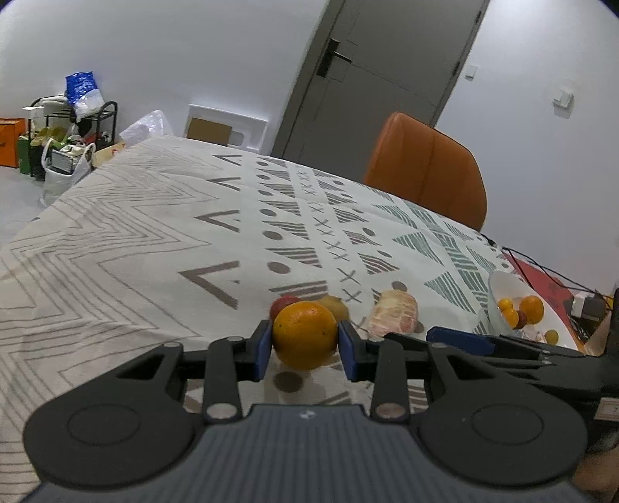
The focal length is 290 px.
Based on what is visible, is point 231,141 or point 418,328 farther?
point 231,141

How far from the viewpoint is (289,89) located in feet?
4.501

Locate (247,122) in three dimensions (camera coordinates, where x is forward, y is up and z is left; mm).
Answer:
(1440, 749, 329)

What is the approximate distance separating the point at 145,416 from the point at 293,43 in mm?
1646

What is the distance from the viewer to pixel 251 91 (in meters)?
1.354

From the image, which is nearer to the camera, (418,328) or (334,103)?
(418,328)

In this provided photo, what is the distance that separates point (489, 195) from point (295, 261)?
1.239m

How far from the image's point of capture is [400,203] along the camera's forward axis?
1.607ft

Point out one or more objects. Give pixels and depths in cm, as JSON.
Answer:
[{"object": "orange", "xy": [305, 335], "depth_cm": 13.2}, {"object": "tablecloth", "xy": [135, 240], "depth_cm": 19.6}, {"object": "white plate", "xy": [499, 286], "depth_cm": 31.5}]

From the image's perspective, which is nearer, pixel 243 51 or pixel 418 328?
pixel 418 328

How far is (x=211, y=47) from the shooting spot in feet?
3.797

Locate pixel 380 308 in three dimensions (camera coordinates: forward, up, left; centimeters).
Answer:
(23.0, -4.1, -6.1)

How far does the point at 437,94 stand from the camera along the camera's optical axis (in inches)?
56.15

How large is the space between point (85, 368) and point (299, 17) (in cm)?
165.7

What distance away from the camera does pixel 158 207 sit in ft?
0.788

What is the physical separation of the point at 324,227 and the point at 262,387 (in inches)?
7.98

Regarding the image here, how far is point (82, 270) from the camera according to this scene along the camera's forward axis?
15.4cm

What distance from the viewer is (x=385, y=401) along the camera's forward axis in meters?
0.064
